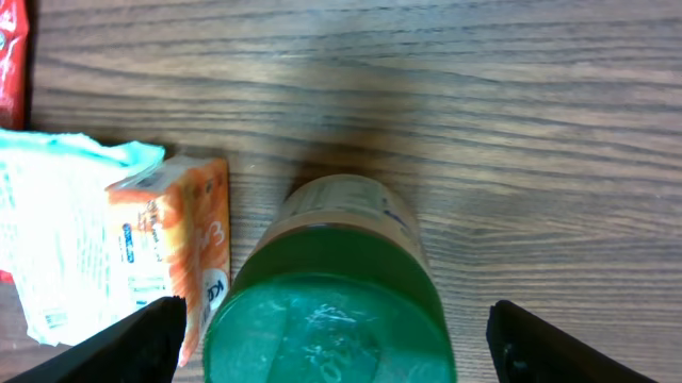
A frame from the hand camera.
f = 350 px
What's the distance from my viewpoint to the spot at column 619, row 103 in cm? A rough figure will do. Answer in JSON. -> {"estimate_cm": 14}
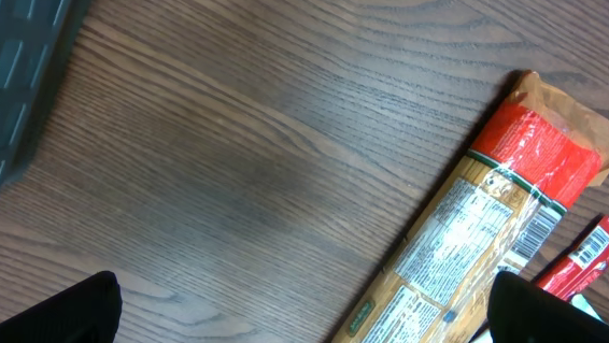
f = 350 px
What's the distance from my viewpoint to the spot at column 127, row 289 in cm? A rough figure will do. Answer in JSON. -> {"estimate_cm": 27}
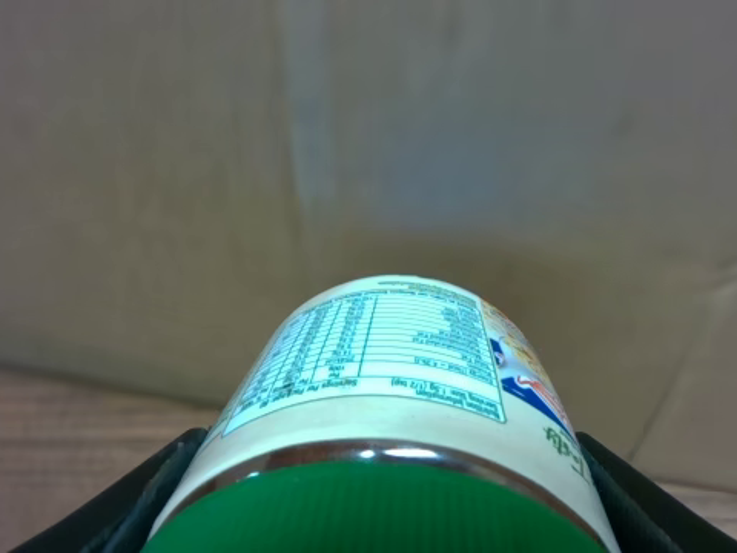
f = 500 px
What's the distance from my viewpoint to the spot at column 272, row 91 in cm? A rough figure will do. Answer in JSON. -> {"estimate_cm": 15}
